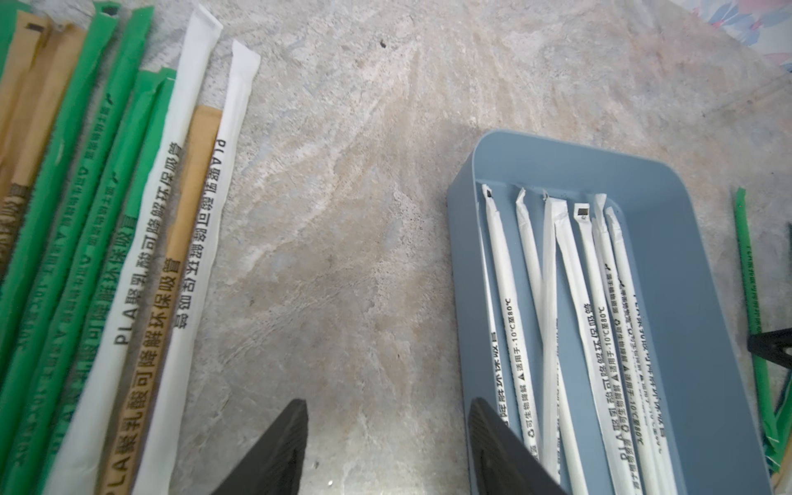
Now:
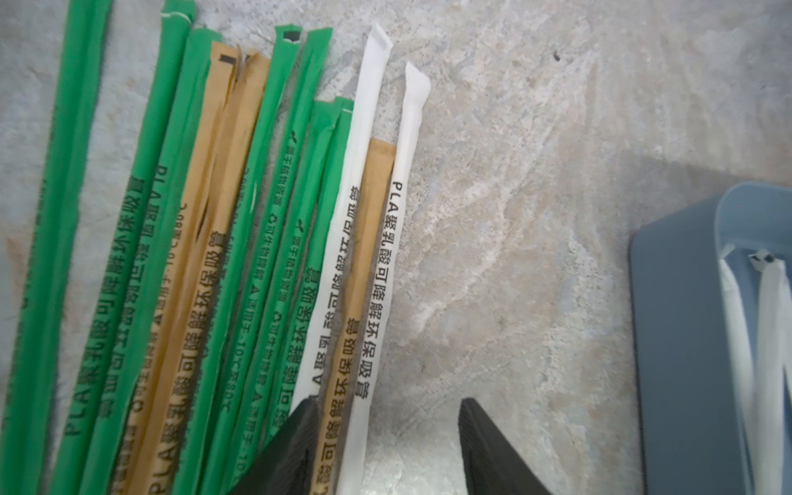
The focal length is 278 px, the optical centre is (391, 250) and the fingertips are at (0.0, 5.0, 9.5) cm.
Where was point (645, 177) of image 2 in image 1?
[461, 141]
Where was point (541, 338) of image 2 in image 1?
[368, 271]
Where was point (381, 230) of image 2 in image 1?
[205, 182]
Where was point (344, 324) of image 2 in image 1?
[162, 264]
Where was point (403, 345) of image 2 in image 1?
[231, 283]
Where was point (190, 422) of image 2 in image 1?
out of view
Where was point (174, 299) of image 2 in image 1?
out of view
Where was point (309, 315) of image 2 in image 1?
[122, 258]
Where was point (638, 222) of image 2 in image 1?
[454, 175]
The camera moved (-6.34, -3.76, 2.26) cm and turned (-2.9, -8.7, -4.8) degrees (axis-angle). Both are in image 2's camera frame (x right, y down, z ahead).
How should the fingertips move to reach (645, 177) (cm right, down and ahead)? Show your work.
Match in image 1: (461, 141)
Lens distortion: small
Without the rotation = (461, 141) rotated by (2.9, 8.7, 4.8) degrees = (521, 126)
Shift in x = 521 - 645 = -124 px
Pixels from centre = 521 - 391 = 130 px
Depth = (focal length × move right - pixels from centre × move ahead) / shift = (278 × (-6.34) - 130 × 2.26) / (-124) = (-1762.52 - 293.8) / (-124) = -2056.32 / (-124) = 16.6 cm
Right of the camera ≈ 15.2 cm
Down from the camera ≈ -4.1 cm
From the fingertips = (right, down, depth) - fingertips = (15.2, -4.1, 16.6) - (0.0, 5.0, 9.5) = (15.2, -9.1, 7.1) cm
Between the fingers? no
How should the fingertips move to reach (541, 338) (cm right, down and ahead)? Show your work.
Match in image 1: (368, 271)
Lens distortion: small
Without the rotation = (368, 271) rotated by (2.9, 8.7, 4.8) degrees = (409, 257)
Shift in x = 409 - 541 = -132 px
Pixels from centre = 409 - 391 = 18 px
Depth = (focal length × move right - pixels from centre × move ahead) / shift = (278 × (-6.34) - 18 × 2.26) / (-132) = (-1762.52 - 40.68) / (-132) = -1803.2 / (-132) = 13.7 cm
Right of the camera ≈ 7.5 cm
Down from the camera ≈ 4.0 cm
From the fingertips = (right, down, depth) - fingertips = (7.5, 4.0, 13.7) - (0.0, 5.0, 9.5) = (7.5, -1.0, 4.2) cm
Between the fingers? no
